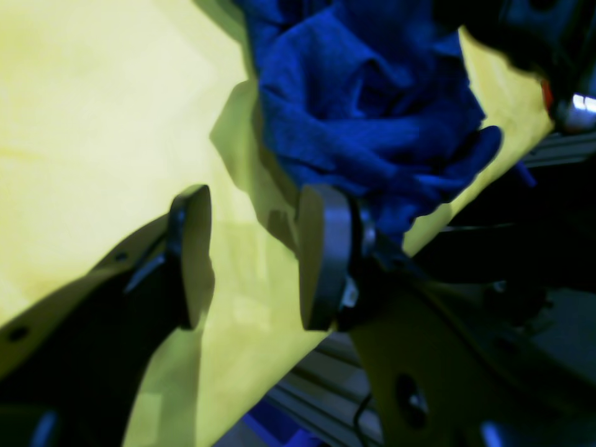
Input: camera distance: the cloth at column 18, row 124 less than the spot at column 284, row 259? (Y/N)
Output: Y.
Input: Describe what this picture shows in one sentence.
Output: A black two-fingered gripper is held over a pale yellowish surface with a rumpled dark blue cloth lying near its edge.
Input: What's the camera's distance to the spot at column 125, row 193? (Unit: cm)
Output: Looks like 14.5cm.
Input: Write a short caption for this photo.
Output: Robot gripper beside blue cloth
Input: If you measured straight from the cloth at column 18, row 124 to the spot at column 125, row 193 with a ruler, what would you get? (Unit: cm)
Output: My estimate is 4.6cm.
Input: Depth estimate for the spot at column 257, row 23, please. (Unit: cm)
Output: The camera is 18.5cm from the spot at column 257, row 23.
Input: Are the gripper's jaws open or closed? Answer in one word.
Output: Open
